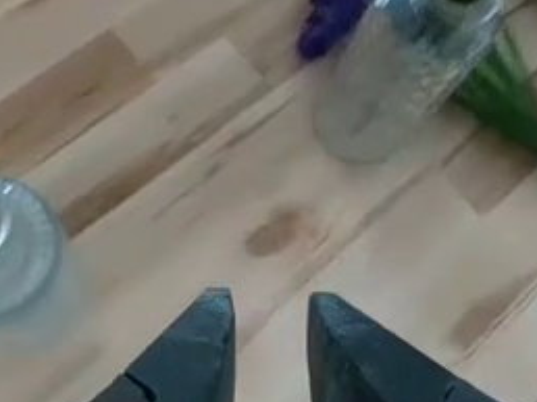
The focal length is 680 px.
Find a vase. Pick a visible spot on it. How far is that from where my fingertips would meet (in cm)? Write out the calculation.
Where the fingertips would meet: at (279, 327), depth: about 11.0 cm
Vase: at (423, 38), depth: about 27.9 cm
Forward = object depth - fingertip depth = 27.9 - 11.0 = 16.9 cm
Right of the fingertips: about 7.6 cm
Down from the fingertips: about -9.0 cm
Total distance = sqrt(forward^2 + right^2 + down^2) = sqrt(16.9^2 + 7.6^2 + (-9.0)^2) = 20.6 cm
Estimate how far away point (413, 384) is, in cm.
7.3
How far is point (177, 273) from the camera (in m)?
0.351
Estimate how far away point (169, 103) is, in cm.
38.0
